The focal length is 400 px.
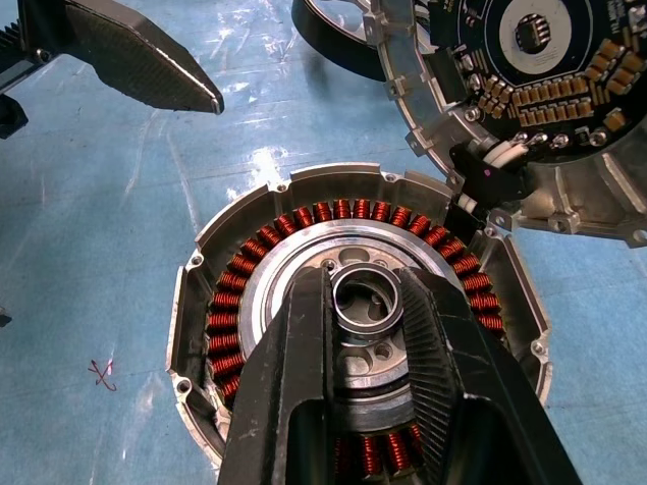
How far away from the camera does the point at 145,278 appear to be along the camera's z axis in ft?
0.476

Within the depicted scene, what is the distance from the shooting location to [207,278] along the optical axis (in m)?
0.114

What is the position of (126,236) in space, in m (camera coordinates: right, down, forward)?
(-0.077, -0.002, 0.156)

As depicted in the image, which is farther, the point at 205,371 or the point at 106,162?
the point at 106,162

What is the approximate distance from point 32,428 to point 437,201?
0.139 metres

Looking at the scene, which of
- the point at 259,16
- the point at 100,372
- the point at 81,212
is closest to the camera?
the point at 100,372

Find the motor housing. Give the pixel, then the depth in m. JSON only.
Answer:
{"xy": [361, 333], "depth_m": 0.093}

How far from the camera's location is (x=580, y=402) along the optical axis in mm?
118

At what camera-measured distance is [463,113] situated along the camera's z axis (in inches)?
4.17

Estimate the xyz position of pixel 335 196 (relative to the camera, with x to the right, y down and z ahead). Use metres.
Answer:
(0.004, -0.015, 0.132)

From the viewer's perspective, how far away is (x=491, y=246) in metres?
0.116

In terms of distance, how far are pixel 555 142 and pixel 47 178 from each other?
0.193 m

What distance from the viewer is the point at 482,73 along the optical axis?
97mm

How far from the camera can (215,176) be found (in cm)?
17.3

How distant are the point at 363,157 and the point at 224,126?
6.8cm

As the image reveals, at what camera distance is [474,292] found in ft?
0.363

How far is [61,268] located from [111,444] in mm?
69

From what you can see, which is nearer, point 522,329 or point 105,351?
point 522,329
